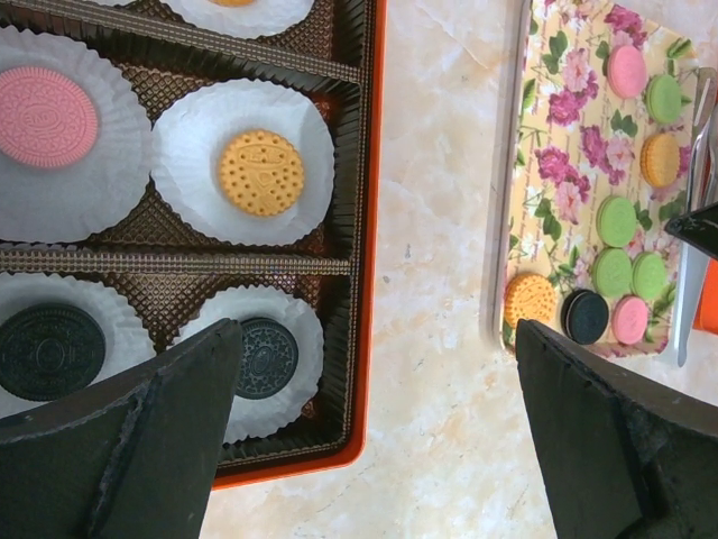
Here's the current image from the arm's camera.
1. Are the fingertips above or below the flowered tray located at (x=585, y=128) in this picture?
below
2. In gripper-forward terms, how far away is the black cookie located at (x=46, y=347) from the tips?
roughly 1.4 in
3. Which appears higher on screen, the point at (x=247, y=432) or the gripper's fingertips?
the gripper's fingertips
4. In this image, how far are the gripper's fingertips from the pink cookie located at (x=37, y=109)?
roughly 7.7 in
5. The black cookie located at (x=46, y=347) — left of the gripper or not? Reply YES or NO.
YES
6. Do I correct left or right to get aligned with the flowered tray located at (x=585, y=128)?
right
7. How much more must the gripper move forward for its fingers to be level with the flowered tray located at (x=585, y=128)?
roughly 11.1 in
